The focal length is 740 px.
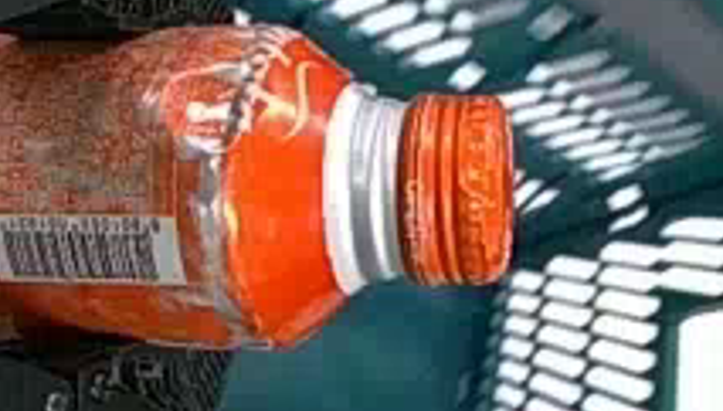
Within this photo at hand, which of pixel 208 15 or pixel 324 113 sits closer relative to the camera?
pixel 324 113

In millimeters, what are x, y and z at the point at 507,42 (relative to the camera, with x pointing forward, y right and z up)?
(302, 61, 68)

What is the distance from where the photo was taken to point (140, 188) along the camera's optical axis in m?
0.15

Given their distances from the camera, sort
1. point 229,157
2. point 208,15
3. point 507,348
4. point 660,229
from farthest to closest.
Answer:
point 507,348
point 660,229
point 208,15
point 229,157

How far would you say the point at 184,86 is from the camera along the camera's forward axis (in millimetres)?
149

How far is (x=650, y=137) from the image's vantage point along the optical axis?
32.8 cm

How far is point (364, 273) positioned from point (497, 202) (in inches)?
1.27

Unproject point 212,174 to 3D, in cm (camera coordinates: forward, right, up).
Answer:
(14.0, -2.6, 0.6)

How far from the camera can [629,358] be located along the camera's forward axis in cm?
34.1

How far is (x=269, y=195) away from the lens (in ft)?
0.47

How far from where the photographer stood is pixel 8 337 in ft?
0.58

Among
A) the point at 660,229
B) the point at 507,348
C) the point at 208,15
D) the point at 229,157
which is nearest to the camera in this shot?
the point at 229,157

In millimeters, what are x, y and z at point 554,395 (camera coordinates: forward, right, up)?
(377, 102, -100)

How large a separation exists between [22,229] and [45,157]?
15mm

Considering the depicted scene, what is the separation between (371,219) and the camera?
15.1 cm

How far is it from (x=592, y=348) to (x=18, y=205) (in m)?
0.29

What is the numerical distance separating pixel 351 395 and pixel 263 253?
0.937 ft

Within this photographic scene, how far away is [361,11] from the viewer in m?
0.31

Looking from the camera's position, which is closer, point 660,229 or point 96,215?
point 96,215

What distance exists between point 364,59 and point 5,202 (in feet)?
0.66

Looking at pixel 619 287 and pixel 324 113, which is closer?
pixel 324 113

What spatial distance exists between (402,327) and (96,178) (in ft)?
1.01

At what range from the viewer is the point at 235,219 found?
5.56 inches
